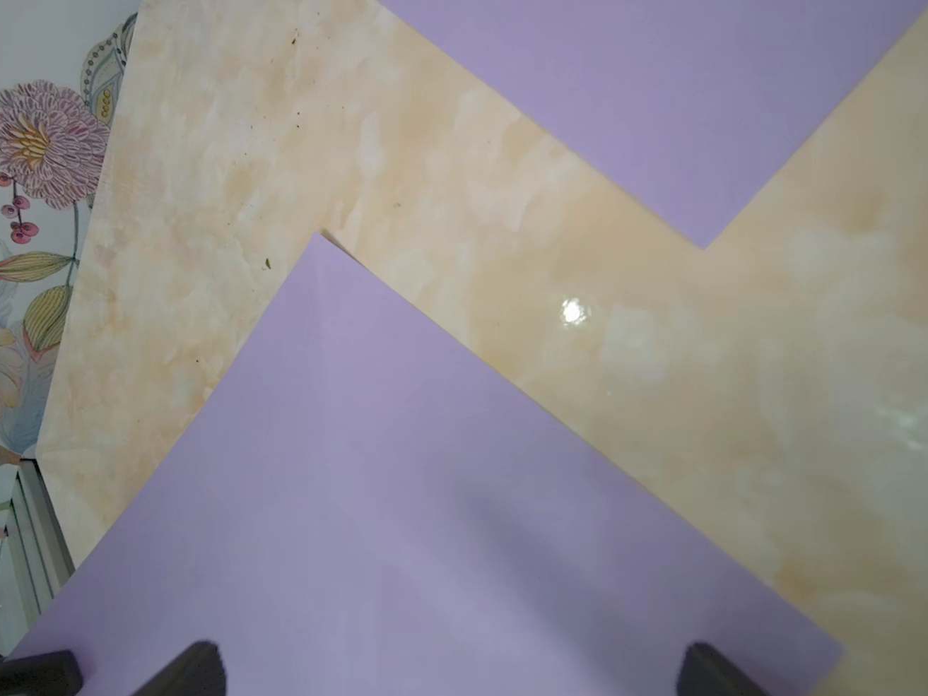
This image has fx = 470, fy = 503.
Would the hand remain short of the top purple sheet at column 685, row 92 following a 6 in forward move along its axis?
No.
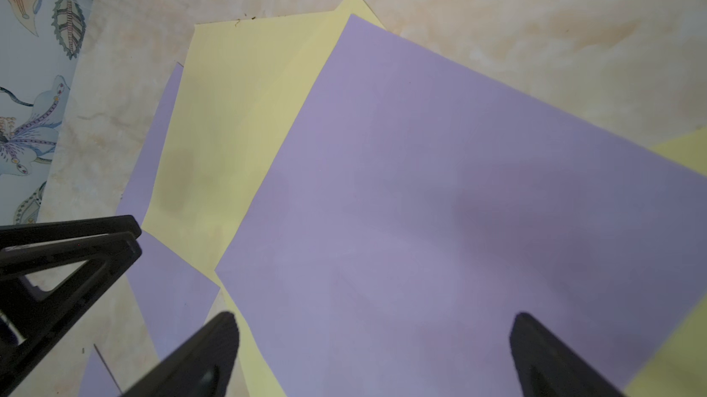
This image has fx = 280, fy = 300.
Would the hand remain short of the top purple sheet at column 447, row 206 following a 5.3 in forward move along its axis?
No.
